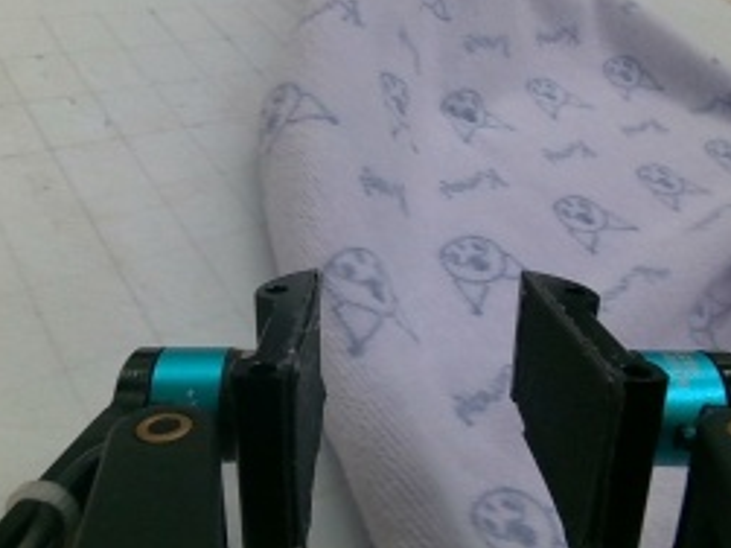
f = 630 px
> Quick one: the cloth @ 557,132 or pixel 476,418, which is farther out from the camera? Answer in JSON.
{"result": "cloth @ 557,132"}
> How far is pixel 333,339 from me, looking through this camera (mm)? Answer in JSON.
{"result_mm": 116}
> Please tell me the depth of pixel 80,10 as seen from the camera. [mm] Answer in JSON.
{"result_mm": 228}
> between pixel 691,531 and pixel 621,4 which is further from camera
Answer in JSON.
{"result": "pixel 621,4"}
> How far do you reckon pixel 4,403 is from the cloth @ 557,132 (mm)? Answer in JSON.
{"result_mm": 209}
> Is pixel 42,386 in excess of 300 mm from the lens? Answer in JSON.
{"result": false}
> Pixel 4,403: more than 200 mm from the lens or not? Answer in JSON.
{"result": false}
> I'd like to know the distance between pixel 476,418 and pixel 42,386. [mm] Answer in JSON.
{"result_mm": 89}
